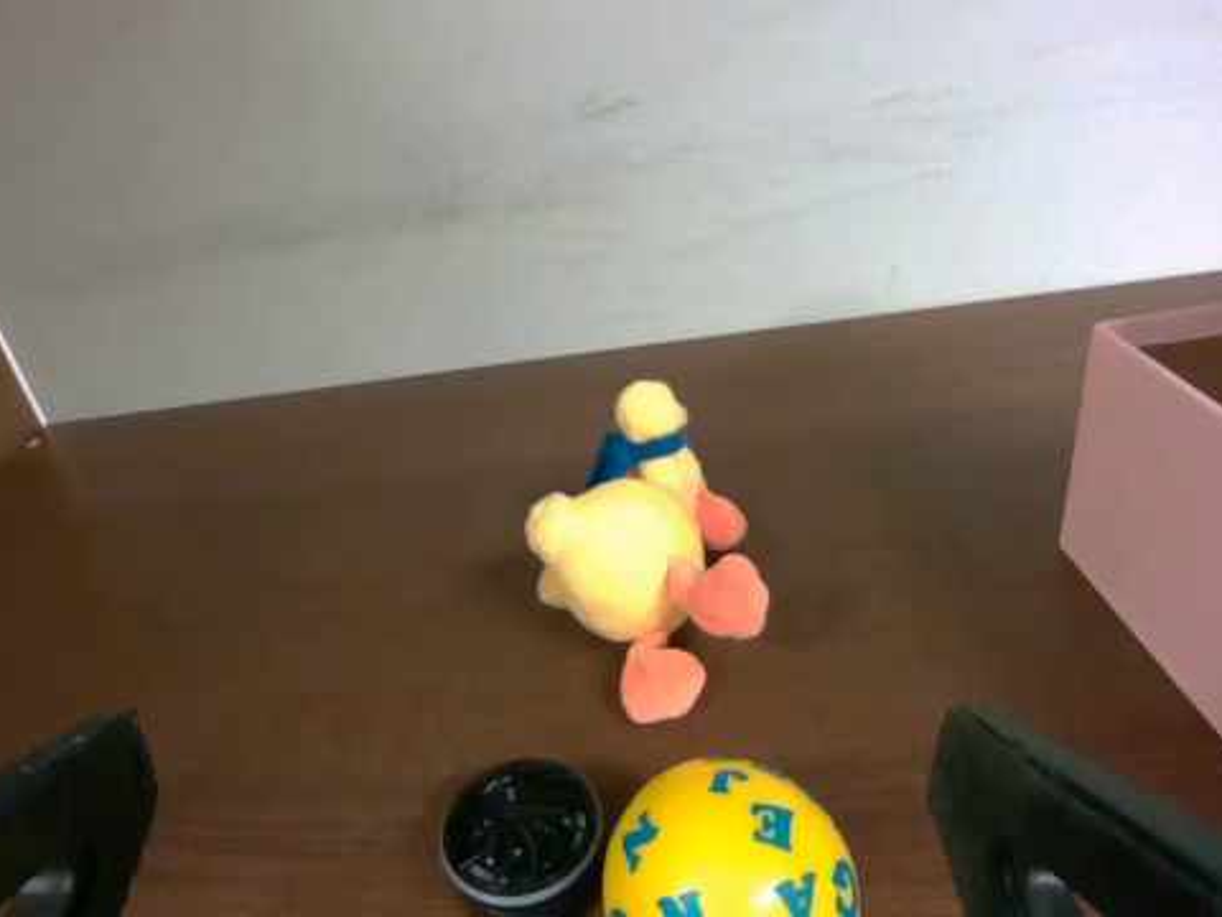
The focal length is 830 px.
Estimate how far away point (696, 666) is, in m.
0.316
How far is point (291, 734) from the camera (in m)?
0.344
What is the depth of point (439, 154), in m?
0.577
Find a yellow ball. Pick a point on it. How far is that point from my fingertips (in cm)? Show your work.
Where the fingertips would meet: pixel (539, 752), depth ≈ 9.5 cm
Yellow ball: pixel (729, 844), depth ≈ 20.9 cm
Forward = object depth − fingertip depth = 20.9 − 9.5 = 11.4 cm
Right of the fingertips ≈ 4.7 cm
Down from the fingertips ≈ 6.4 cm
Total distance = √(forward² + right² + down²) = √(11.4² + 4.7² + 6.4²) = 13.9 cm
